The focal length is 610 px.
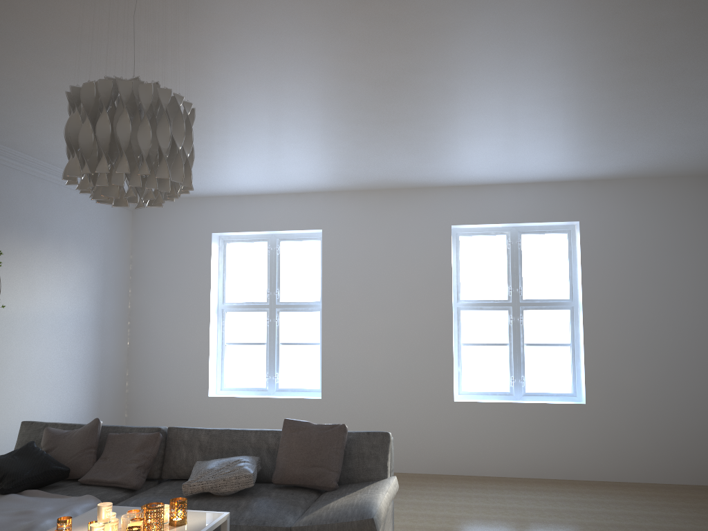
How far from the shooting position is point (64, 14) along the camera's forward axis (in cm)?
277

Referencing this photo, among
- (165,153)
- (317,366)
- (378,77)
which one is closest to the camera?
(165,153)

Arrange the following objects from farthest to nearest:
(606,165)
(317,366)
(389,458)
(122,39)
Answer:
(317,366) → (606,165) → (389,458) → (122,39)

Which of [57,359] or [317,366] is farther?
[317,366]

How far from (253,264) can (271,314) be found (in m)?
0.59

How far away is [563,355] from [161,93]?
17.0ft

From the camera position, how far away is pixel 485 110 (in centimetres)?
399

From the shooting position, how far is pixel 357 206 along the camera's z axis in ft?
20.5

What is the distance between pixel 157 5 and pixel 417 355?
412 centimetres

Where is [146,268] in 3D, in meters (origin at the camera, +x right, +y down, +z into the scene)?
(-2.23, -0.07, 6.61)

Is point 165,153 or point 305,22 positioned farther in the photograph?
point 305,22

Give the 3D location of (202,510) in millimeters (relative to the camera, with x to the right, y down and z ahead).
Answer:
(-780, 1215, 3165)

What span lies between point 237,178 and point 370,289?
5.54ft

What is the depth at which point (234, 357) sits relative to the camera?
6599mm

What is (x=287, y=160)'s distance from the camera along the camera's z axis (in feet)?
16.8

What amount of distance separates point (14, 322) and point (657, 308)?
556 cm

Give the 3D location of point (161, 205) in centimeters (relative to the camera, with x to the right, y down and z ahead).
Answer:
(-57, -21, 182)

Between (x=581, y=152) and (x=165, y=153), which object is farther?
(x=581, y=152)

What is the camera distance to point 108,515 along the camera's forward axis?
2.51 metres

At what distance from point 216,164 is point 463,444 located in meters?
3.44

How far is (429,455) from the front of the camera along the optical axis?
19.3ft

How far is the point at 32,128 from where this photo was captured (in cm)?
432

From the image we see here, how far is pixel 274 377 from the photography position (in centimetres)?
644
